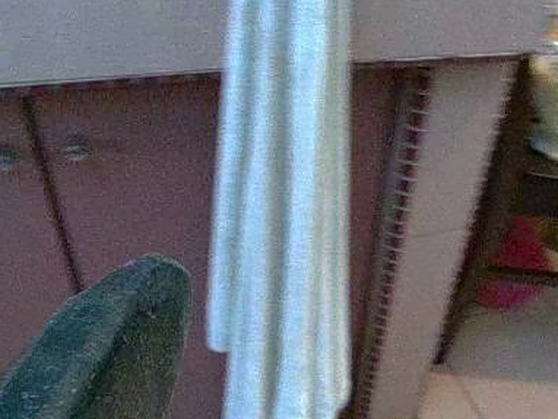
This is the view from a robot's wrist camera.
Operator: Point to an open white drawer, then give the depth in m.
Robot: not in view
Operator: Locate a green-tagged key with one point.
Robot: no green-tagged key in this image
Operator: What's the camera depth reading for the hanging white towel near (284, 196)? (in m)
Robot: 0.487
